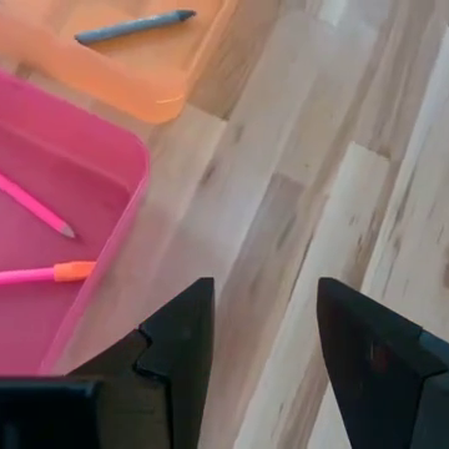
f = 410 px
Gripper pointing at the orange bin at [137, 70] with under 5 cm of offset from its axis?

No.

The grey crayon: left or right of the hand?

left

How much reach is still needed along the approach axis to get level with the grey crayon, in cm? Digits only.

23

